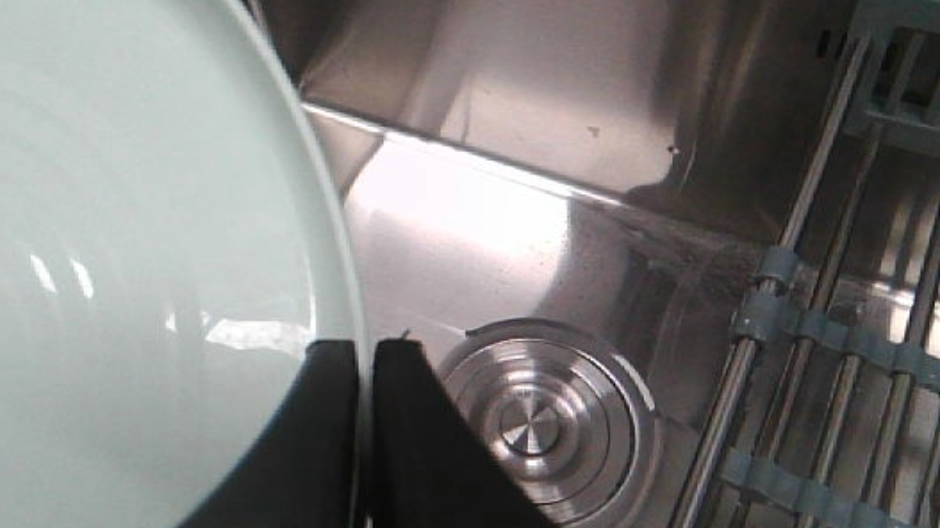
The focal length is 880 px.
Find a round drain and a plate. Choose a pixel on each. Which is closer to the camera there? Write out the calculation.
Round drain: at (548, 418), depth: about 49.0 cm
Plate: at (32, 268), depth: about 15.5 cm
Comparison: 15.5 < 49.0
Closer: plate
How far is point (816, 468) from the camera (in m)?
0.301
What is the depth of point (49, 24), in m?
0.157
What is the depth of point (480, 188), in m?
0.605
